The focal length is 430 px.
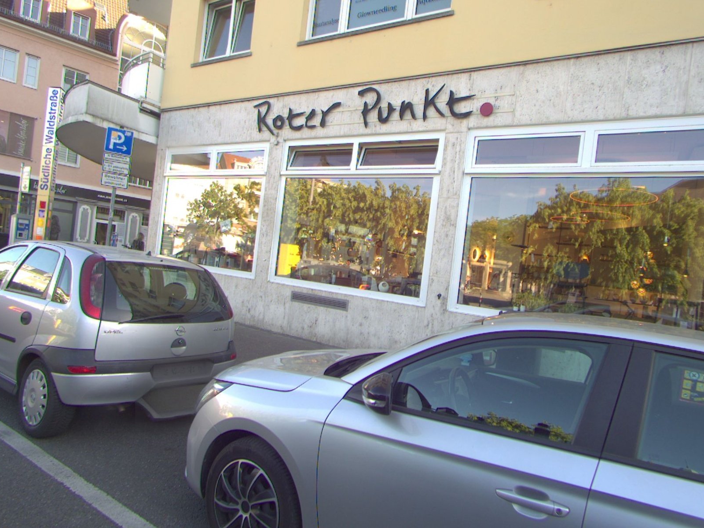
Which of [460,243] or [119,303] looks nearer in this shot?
[119,303]

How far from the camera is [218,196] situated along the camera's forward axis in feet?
38.3

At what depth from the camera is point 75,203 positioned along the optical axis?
81.3 ft

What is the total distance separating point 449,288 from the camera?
20.8 ft

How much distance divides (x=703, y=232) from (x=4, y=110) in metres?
28.9

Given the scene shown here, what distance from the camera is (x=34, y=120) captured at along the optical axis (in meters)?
23.4

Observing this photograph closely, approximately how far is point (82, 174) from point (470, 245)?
25.0 meters

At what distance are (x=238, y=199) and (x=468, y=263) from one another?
10.8 metres

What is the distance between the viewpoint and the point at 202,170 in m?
9.62

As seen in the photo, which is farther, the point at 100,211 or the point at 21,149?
the point at 100,211

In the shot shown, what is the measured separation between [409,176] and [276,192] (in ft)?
9.05

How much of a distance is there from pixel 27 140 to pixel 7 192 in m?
2.77

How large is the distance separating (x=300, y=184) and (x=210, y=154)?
2207 millimetres

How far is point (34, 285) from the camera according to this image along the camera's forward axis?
3810 millimetres

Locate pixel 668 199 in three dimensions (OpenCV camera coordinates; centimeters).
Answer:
(809, -158, 1080)

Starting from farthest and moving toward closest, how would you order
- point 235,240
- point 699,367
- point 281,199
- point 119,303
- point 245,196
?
1. point 245,196
2. point 235,240
3. point 281,199
4. point 119,303
5. point 699,367

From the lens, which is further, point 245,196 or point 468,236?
point 245,196

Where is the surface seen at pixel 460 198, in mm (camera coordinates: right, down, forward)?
(1610, -922, 6350)

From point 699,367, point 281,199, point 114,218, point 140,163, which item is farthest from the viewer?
point 114,218

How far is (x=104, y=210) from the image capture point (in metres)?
26.9

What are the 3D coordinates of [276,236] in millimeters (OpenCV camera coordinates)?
(-1418, -505, 8331)

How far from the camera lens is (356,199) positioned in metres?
17.3

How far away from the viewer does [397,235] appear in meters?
12.3
